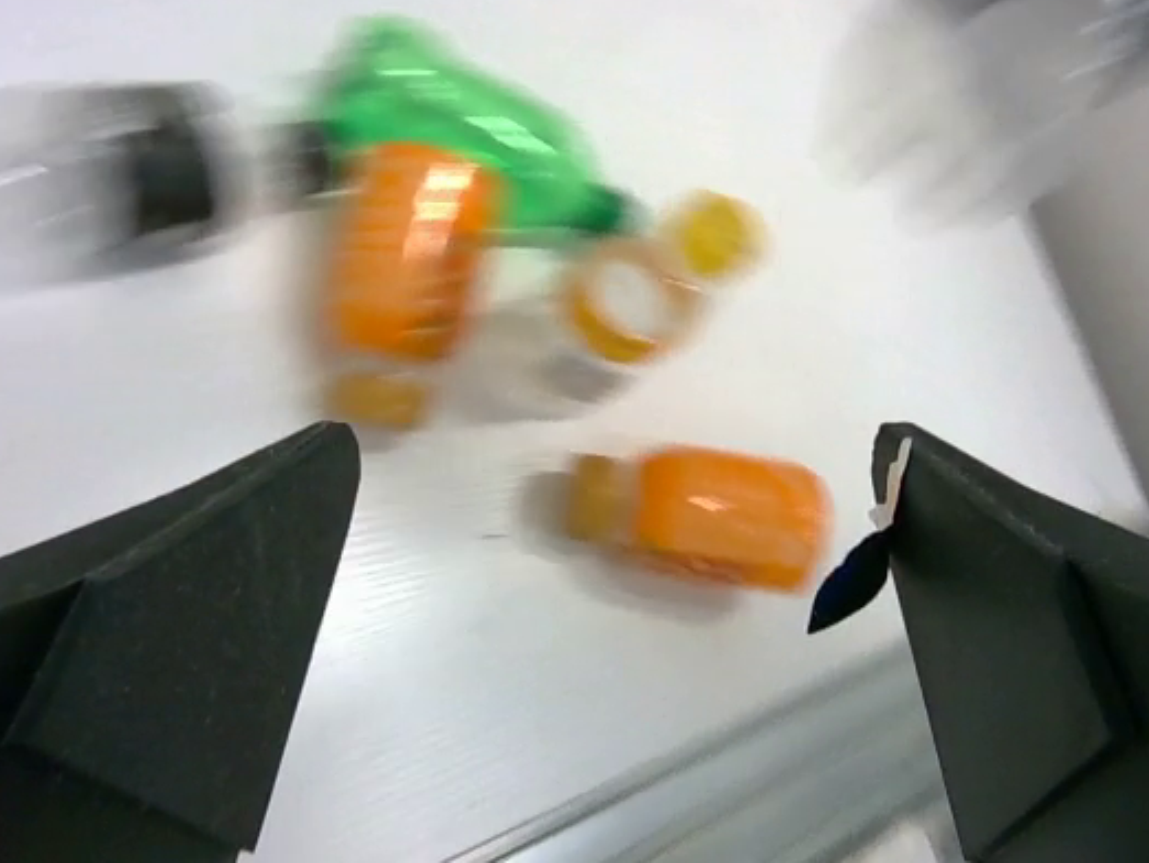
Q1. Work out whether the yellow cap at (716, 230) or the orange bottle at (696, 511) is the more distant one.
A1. The orange bottle.

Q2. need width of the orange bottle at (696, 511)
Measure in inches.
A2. 2.3 inches.

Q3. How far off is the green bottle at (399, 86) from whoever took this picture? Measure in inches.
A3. 15.4 inches.

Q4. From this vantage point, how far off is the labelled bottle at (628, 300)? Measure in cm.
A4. 36.1 centimetres.

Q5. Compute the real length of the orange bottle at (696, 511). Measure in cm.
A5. 11.8 centimetres.

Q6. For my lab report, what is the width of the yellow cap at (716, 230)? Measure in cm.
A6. 3.5 centimetres.

